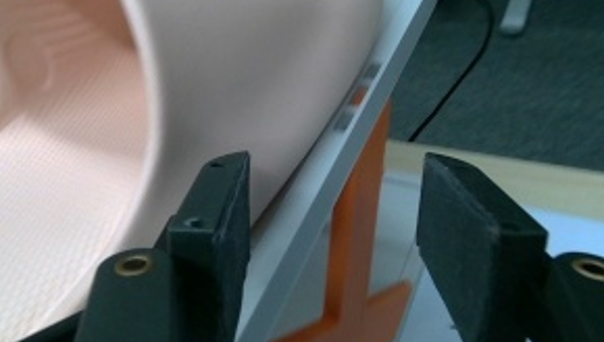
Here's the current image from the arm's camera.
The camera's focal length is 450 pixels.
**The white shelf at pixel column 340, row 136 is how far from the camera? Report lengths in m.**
Roughly 0.139 metres from the viewpoint.

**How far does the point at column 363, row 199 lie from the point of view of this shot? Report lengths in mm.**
Close to 168 millimetres.

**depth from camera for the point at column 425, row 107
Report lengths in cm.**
About 135.2 centimetres.

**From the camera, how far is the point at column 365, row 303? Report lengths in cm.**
Depth: 19.5 centimetres.

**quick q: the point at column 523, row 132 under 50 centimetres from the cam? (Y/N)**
N

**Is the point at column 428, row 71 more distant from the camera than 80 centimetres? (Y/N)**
Y

